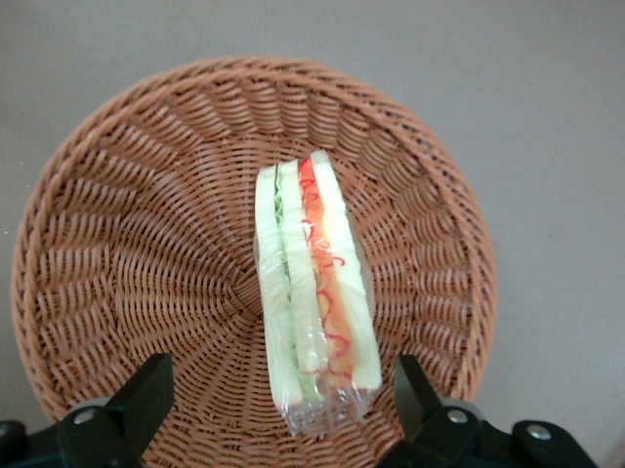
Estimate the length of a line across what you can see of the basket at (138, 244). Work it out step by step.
Actual size ≈ 28.9 cm
Edges: (14, 262), (494, 262)
Size in pixels = 494 - 14 = 480 px
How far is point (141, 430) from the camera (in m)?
0.121
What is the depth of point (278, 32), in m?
0.268
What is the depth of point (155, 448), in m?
0.255
